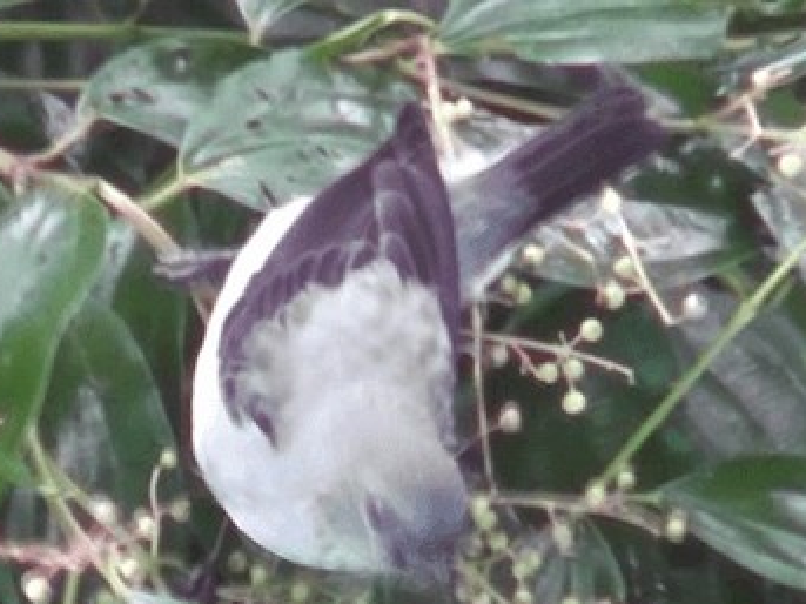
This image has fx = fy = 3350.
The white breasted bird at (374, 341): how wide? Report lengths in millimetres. Best guess: 47 mm.
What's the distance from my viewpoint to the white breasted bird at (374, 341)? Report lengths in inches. Close to 25.7 in.
